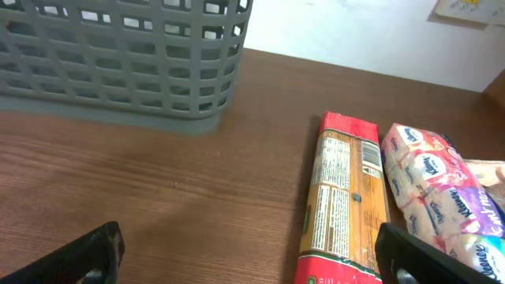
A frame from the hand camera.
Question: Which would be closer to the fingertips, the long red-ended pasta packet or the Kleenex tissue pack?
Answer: the long red-ended pasta packet

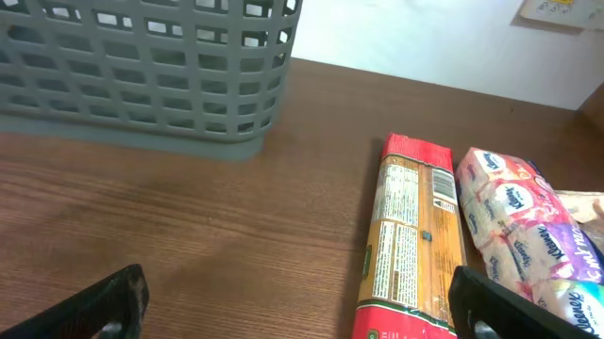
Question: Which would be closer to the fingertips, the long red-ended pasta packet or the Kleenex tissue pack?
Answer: the long red-ended pasta packet

